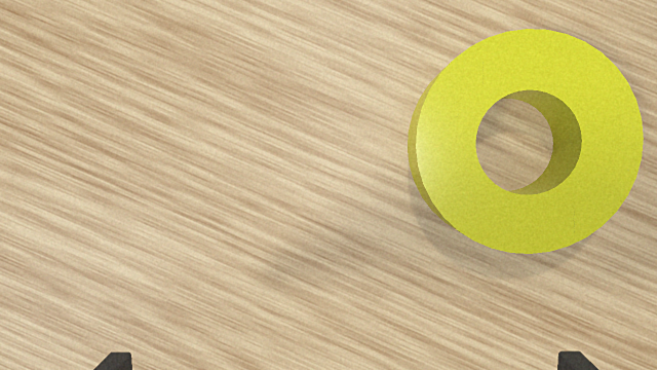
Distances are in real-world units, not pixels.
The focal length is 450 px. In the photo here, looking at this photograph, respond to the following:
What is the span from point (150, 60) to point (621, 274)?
18.2cm

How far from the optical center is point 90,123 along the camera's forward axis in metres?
0.162

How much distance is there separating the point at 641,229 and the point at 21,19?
231 millimetres

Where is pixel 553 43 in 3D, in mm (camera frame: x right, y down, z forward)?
(68, -43, 136)

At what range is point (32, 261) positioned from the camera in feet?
0.543

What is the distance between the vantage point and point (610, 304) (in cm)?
15.9

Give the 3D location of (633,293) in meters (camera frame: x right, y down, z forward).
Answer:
(0.107, 0.038, 0.158)

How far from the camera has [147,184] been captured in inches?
6.40

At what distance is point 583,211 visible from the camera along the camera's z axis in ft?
0.455

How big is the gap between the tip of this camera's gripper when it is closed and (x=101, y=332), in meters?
0.100

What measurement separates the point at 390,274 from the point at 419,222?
0.84 inches

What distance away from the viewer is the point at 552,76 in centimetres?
13.7

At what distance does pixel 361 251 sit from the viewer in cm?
16.1

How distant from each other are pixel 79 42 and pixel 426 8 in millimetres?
123

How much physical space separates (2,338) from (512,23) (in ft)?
0.708

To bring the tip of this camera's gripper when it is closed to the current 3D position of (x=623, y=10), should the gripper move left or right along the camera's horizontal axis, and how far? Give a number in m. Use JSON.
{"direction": "right", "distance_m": 0.097}

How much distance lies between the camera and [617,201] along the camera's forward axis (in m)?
0.138

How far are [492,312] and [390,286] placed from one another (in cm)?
3.7

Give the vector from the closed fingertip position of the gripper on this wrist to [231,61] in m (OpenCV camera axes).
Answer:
(-0.038, -0.091, 0.042)

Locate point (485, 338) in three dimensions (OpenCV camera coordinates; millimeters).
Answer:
(56, 55, 161)

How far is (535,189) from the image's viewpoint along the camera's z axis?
5.80 inches
